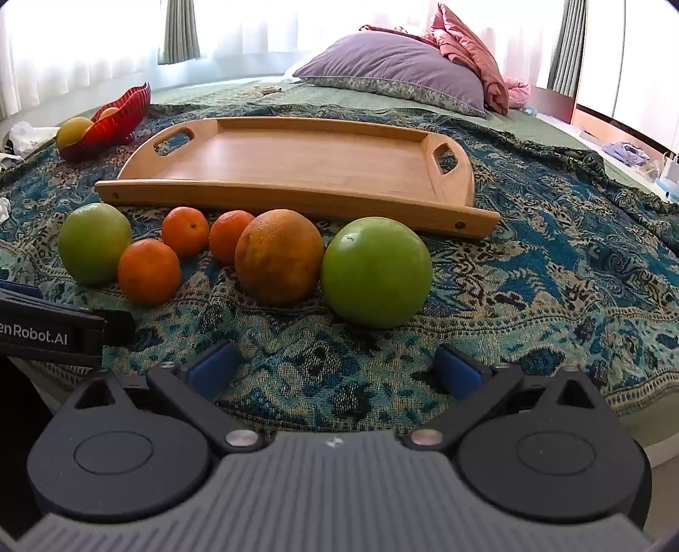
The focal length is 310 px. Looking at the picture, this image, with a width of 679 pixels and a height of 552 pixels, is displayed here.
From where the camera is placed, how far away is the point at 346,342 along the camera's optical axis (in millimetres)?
150

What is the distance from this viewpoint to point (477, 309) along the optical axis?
0.563 feet

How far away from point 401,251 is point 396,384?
60 mm

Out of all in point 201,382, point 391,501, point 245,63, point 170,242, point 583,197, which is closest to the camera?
point 391,501

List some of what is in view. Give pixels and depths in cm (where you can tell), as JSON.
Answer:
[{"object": "purple pillow", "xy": [395, 70], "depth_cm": 83.7}, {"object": "large orange", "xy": [279, 256], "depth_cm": 15.0}, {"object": "empty wooden tray", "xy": [296, 162], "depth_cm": 31.9}, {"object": "red glass bowl", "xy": [122, 117]}]

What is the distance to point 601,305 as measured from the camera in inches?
5.81

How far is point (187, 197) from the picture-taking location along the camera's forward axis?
24.2 centimetres

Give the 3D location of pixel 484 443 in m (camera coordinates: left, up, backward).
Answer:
(-0.029, -0.034, -0.050)

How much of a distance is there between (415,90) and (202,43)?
1.39m

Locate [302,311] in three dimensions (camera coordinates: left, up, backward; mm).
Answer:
(17, -21, -164)

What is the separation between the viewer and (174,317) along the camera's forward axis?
157 millimetres

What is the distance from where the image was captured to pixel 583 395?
61mm

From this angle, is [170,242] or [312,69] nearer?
[170,242]

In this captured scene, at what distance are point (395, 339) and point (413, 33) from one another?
1303 millimetres

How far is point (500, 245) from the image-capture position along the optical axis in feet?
0.75

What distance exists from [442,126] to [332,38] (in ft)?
4.07

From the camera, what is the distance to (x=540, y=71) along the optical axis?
1213mm

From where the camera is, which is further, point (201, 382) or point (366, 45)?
point (366, 45)
